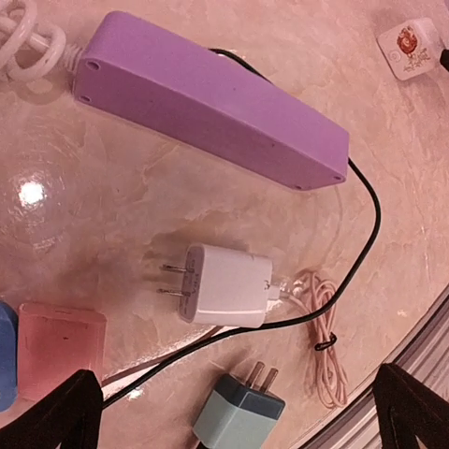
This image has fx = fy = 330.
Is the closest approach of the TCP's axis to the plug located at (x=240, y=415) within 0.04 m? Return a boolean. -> false
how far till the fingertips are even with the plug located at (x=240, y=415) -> 0.040 m
